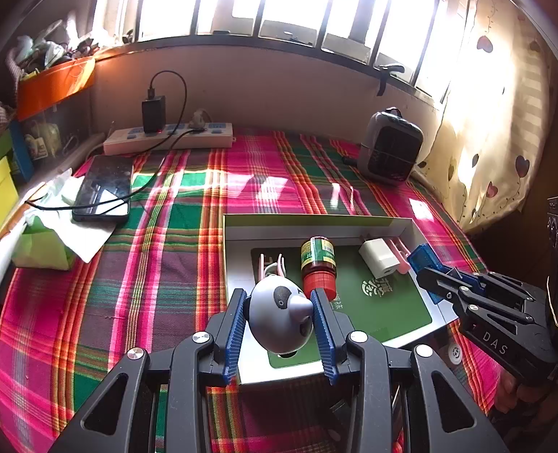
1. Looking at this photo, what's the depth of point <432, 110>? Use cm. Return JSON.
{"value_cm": 46.9}
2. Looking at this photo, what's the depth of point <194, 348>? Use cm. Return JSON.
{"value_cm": 6.7}
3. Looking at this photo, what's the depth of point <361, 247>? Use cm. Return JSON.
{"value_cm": 23.5}
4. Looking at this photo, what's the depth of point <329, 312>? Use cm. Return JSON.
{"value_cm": 9.2}
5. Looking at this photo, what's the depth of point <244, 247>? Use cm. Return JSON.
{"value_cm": 21.9}
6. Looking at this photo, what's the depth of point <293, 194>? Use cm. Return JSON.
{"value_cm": 30.6}
